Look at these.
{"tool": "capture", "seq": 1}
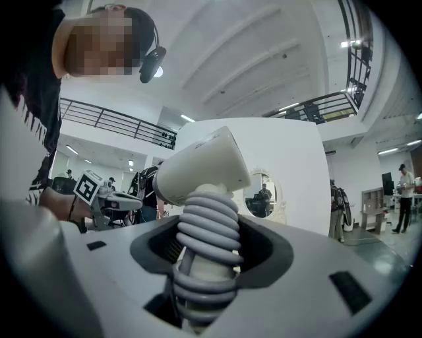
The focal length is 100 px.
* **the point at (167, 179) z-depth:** 102 millimeters.
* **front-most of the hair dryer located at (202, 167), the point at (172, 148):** The hair dryer located at (202, 167).
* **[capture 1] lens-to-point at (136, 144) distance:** 2896 millimeters.
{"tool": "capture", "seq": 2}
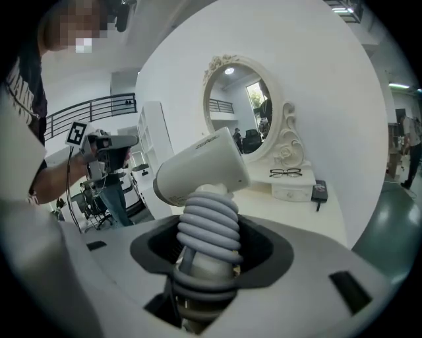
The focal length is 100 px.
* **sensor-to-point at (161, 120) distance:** 1239 millimeters.
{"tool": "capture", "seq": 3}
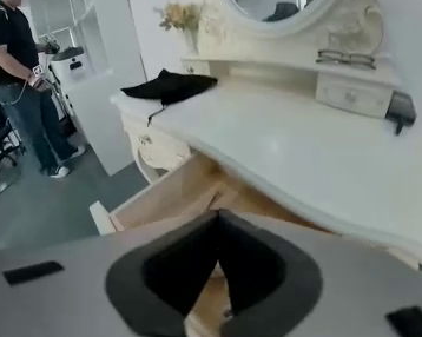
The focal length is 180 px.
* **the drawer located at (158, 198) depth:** 354 millimeters.
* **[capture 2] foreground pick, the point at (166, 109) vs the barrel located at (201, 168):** The barrel located at (201, 168).
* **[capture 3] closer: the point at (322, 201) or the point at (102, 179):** The point at (322, 201).
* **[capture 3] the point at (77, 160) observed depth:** 1604 millimeters.
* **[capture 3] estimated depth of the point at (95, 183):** 1361 millimeters.
